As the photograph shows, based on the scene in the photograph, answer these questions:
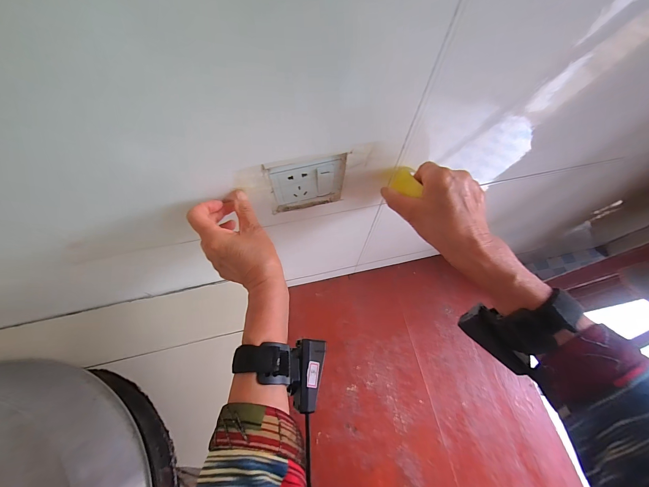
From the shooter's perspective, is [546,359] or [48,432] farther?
[48,432]

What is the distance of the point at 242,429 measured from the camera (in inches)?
8.61

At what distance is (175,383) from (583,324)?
0.686m

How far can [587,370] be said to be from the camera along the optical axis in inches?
8.09

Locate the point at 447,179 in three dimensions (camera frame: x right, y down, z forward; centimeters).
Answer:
(11.7, -6.1, 26.6)

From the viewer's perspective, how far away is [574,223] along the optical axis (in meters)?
1.277

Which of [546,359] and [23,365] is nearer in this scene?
[546,359]

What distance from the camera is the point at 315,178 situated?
34.8 cm

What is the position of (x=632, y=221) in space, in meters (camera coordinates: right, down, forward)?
(1.245, -0.088, 1.130)

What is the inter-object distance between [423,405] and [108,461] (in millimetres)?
584

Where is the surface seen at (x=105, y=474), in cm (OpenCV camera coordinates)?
(-27.6, 29.1, 35.2)

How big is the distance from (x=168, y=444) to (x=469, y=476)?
0.603 metres

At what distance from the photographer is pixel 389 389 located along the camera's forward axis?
65.5 cm

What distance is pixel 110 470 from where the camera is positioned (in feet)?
1.169

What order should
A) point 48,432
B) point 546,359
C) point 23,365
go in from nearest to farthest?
point 546,359 → point 48,432 → point 23,365

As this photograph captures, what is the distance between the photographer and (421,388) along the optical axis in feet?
2.148

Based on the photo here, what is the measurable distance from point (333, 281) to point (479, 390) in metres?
0.428

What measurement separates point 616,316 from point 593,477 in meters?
0.694

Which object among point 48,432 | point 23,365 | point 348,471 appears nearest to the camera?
point 48,432

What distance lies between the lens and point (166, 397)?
584 mm

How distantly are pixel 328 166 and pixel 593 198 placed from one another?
53.63 inches

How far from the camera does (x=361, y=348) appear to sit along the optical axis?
689 millimetres

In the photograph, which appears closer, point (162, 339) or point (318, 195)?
point (318, 195)
